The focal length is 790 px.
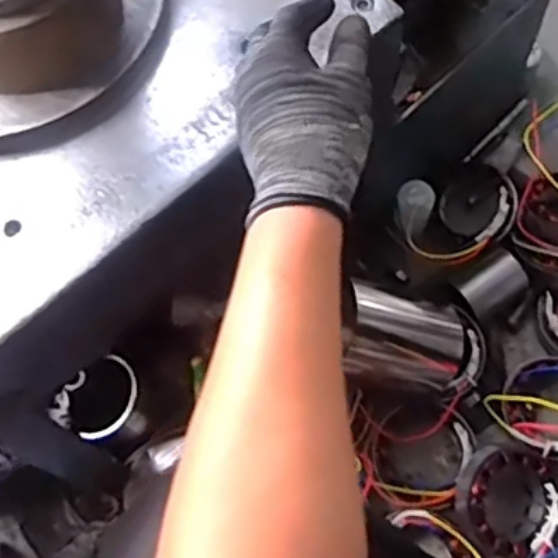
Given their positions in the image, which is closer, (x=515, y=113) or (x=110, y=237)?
(x=110, y=237)

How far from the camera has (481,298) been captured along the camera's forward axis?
95.1cm

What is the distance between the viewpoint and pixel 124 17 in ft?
2.00

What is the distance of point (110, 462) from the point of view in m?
0.92

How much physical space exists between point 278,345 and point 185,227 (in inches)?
22.50

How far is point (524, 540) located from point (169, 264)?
50.5 centimetres

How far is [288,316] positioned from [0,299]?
0.781 feet

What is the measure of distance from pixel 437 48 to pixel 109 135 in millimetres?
391

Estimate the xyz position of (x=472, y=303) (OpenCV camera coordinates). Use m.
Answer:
(0.237, 0.030, 0.951)

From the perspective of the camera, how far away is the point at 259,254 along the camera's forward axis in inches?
17.52

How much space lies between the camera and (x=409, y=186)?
0.91m

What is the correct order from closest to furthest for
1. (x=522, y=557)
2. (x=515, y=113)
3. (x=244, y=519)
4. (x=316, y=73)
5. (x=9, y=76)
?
(x=244, y=519) < (x=316, y=73) < (x=9, y=76) < (x=522, y=557) < (x=515, y=113)

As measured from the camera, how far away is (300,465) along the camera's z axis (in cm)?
39.6

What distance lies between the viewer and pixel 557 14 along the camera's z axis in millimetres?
1086

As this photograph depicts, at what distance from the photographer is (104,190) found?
22.93 inches

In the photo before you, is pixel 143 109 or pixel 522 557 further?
pixel 522 557

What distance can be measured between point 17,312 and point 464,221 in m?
0.63

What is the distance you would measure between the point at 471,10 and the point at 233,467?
2.028 feet

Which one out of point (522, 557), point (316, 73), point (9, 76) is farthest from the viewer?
point (522, 557)

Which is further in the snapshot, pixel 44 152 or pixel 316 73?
pixel 44 152

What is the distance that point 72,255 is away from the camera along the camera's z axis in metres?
0.57

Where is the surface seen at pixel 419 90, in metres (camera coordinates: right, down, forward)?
(0.147, -0.198, 0.806)

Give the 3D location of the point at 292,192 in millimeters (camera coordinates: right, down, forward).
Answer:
(8, -50, 447)
